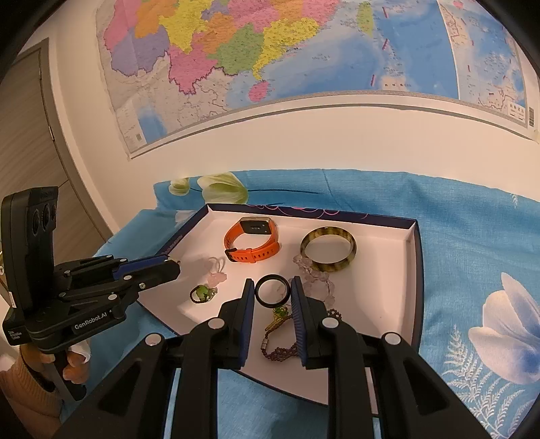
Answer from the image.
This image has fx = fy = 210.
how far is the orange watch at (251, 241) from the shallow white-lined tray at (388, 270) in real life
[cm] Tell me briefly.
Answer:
About 16.5 cm apart.
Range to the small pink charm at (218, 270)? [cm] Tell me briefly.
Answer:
Depth: 23.5 cm.
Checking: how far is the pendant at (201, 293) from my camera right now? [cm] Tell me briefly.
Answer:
Looks like 20.7 cm.
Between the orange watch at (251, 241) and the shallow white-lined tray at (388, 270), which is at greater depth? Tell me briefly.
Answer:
Farther: the orange watch
